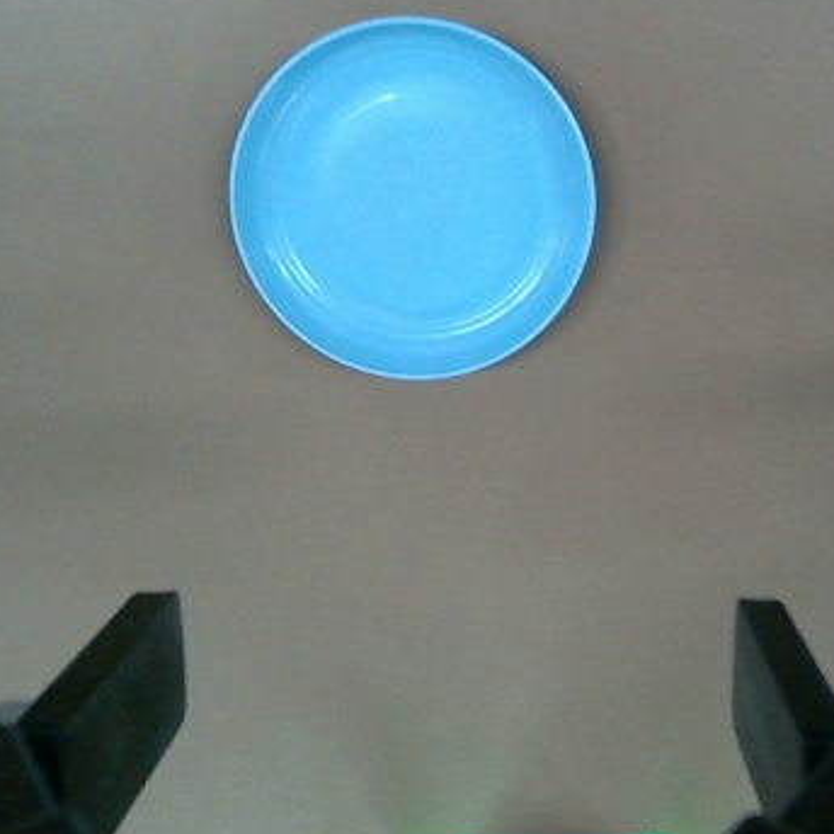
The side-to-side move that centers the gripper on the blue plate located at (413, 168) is 0.051m left.
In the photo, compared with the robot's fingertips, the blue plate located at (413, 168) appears higher.
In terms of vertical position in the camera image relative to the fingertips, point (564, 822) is further down.
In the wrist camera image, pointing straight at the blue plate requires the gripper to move up.
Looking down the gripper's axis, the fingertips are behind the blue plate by 0.372m.
